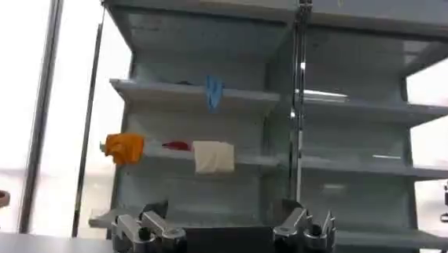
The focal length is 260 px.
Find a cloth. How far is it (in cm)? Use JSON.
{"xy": [214, 153], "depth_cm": 127.9}
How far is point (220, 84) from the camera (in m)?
1.344
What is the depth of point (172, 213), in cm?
151.9
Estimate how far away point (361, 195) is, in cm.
161.5
